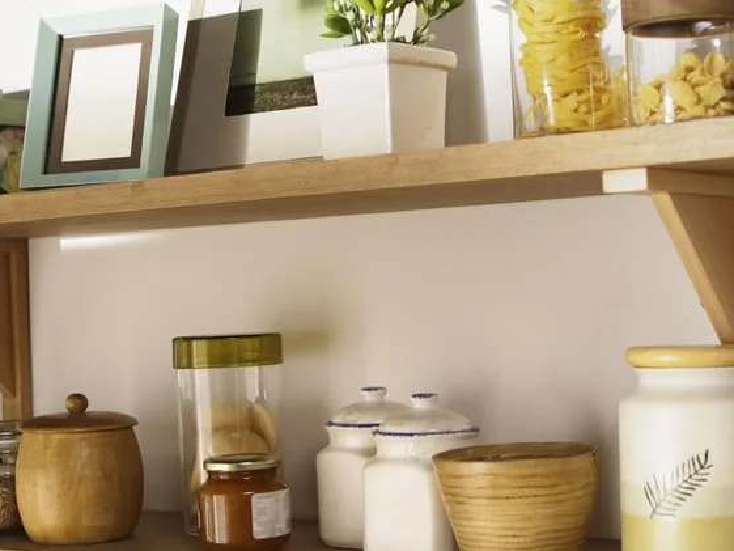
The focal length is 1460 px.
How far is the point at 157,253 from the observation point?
1768mm

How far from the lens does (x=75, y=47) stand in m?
1.68

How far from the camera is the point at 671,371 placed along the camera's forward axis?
1.12 m

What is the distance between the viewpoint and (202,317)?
172 centimetres

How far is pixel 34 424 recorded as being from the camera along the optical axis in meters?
1.57

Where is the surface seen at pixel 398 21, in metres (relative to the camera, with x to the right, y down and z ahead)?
(0.03, -0.24, 1.37)

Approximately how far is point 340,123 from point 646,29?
11.9 inches

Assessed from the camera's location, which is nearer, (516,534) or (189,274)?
(516,534)

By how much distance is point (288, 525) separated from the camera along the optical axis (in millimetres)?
1441

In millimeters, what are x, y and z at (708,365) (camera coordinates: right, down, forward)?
(262, 69, 1108)

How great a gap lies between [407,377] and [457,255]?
0.14 metres

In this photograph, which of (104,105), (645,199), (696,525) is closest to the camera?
(696,525)

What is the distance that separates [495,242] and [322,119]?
0.77ft

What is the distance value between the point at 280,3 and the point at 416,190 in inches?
16.1

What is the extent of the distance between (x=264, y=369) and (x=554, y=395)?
0.32 m

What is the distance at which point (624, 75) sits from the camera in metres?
1.24

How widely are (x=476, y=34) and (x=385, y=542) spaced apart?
1.69 feet

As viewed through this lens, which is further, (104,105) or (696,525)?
(104,105)

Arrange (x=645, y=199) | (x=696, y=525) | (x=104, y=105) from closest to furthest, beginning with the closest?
1. (x=696, y=525)
2. (x=645, y=199)
3. (x=104, y=105)

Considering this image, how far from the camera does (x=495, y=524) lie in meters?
1.19

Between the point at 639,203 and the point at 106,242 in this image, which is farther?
the point at 106,242

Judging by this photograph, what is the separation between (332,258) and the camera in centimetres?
160

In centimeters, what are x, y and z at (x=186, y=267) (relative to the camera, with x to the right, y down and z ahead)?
(-21, -1, 174)
